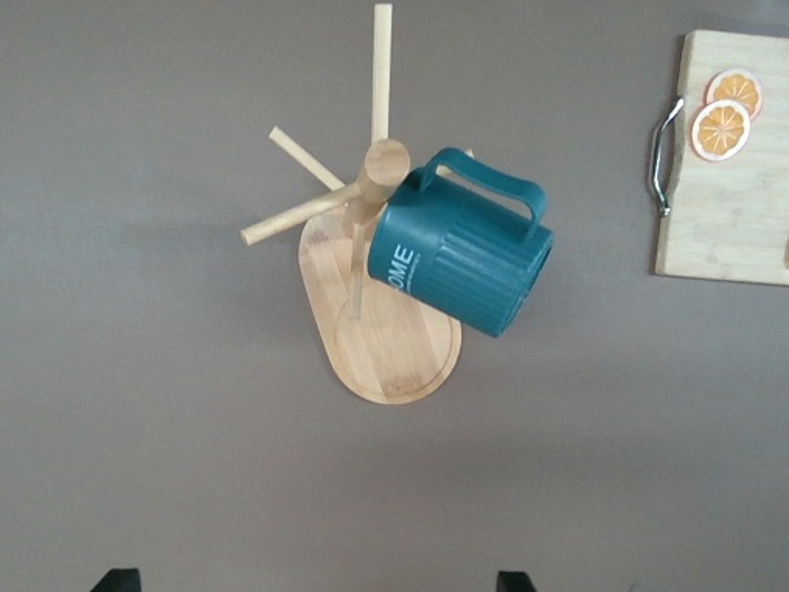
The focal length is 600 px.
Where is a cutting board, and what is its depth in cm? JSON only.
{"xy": [729, 226], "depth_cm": 61.3}
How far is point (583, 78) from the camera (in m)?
0.598
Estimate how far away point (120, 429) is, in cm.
60.9
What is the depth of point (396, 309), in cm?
60.6
